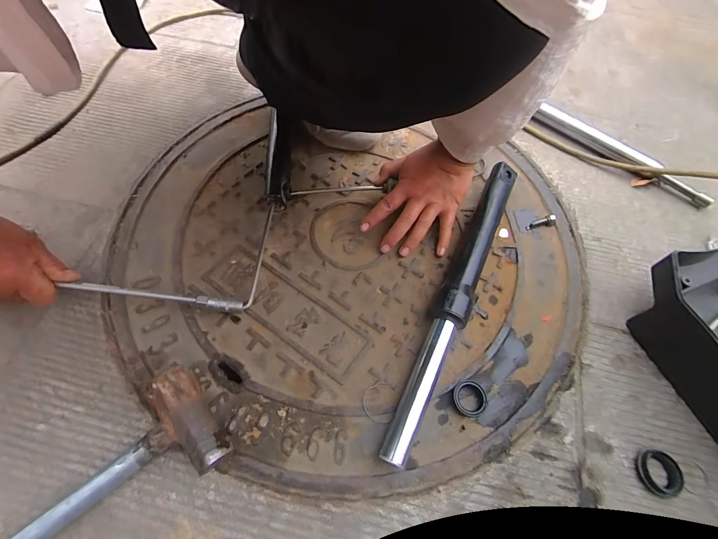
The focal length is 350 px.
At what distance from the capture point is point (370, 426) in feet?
1.17

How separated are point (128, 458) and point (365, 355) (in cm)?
23.8

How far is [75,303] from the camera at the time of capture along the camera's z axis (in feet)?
1.31

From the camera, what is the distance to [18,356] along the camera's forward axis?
36.9 centimetres

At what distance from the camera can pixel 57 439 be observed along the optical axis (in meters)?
0.34

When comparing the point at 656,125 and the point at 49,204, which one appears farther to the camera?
the point at 656,125

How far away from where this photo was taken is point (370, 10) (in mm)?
300

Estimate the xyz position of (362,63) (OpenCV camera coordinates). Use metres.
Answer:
(0.003, -0.193, 0.326)

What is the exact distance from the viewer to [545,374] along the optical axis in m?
0.40

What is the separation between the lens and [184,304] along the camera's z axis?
0.41 meters

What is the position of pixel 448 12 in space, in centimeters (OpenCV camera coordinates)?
(6.5, -18.5, 25.2)

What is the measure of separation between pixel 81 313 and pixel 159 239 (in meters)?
0.12

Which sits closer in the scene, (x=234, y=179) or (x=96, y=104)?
(x=234, y=179)

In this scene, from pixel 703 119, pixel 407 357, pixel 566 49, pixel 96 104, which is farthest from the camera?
pixel 703 119

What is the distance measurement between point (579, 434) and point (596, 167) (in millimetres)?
414

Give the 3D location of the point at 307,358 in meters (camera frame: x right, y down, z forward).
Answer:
(-0.057, 0.099, 0.387)

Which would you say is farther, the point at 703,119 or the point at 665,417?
the point at 703,119

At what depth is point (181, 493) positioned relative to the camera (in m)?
0.32

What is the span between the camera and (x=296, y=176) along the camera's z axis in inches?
20.10

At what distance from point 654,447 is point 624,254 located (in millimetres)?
240

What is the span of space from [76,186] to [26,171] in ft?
0.27

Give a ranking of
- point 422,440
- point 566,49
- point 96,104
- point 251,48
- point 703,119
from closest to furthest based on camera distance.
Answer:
point 566,49, point 422,440, point 251,48, point 96,104, point 703,119

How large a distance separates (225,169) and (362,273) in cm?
26.0
